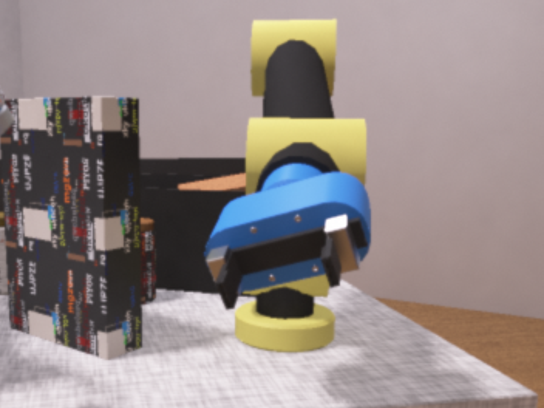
[request] Depth estimate for the box near (74, 221), please.
A. 7037 millimetres B. 744 millimetres C. 1574 millimetres D. 3328 millimetres
[reply] B
[request] Does the camera see the surface at (2, 229) from a shorter distance than the surface at (297, 294)?
A. Yes B. No
[reply] B
[request] Which is the far one, the surface at (218, 180) or the surface at (138, 207)?
A. the surface at (138, 207) B. the surface at (218, 180)
[reply] B
[request] Let me check the distance from the surface at (2, 229) to the box near (74, 221).
A. 636 millimetres B. 312 millimetres C. 219 millimetres D. 446 millimetres
[reply] B
[request] If you measured straight from the surface at (218, 180) to the surface at (132, 209) with a ruler, what would you get?
A. 428 millimetres B. 820 millimetres
[reply] A
[request] I'm wondering how far the surface at (278, 326) is from the surface at (229, 373).
A. 161 millimetres B. 438 millimetres C. 98 millimetres D. 265 millimetres
[reply] C
[request] the depth at the surface at (132, 209)?
A. 209 millimetres B. 753 millimetres C. 397 millimetres
[reply] B
